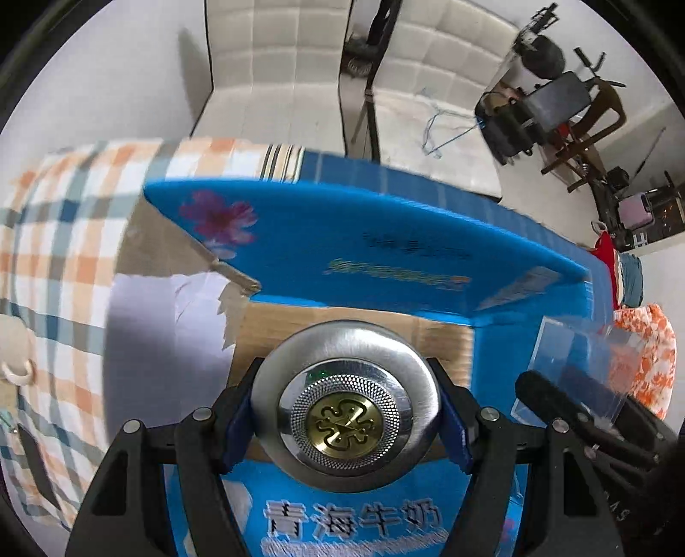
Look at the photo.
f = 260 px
In camera coordinates, the spot at x=233, y=339 has a depth of 199 mm.
The camera is separated from the round steel tin at x=345, y=397 by 84 mm.
The depth at the open blue cardboard box at x=385, y=257 is 166 mm.
The spot at x=324, y=84 has a depth from the camera of 628 mm.
